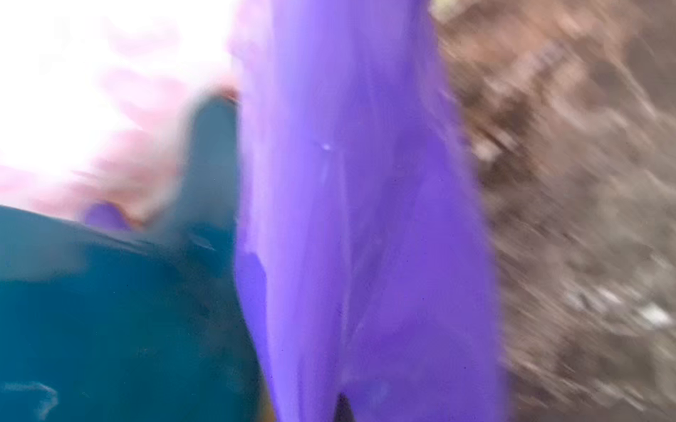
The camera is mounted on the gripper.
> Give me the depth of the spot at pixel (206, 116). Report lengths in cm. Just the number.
38.5
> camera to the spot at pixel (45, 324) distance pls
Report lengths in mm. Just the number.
224
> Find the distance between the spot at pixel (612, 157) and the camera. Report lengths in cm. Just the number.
25.3
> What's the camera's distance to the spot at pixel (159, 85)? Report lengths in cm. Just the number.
37.0
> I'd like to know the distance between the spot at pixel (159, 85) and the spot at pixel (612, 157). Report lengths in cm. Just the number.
31.5
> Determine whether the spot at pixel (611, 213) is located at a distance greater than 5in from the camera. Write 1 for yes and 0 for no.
1
